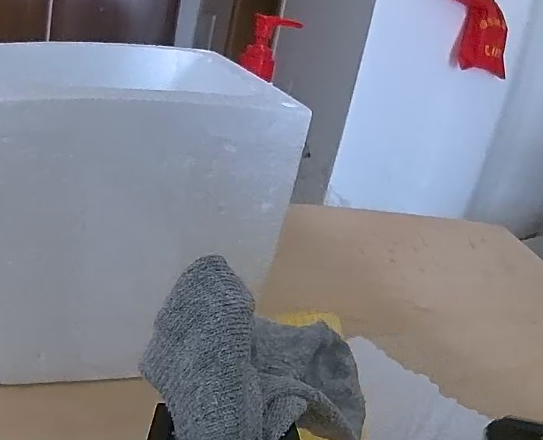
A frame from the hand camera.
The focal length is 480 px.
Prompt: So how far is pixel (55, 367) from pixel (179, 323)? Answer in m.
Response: 0.17 m.

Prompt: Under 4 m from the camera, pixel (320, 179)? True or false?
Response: True.

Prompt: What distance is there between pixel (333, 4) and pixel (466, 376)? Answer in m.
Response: 1.70 m.

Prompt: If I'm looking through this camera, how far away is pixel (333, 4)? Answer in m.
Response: 1.73 m.

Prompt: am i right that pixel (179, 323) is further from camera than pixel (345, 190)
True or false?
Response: False.

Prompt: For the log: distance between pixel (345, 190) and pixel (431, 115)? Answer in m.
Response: 0.45 m.

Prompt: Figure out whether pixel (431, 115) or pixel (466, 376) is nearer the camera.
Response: Pixel (466, 376).

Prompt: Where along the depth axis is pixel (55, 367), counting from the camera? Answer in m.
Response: 0.23 m.

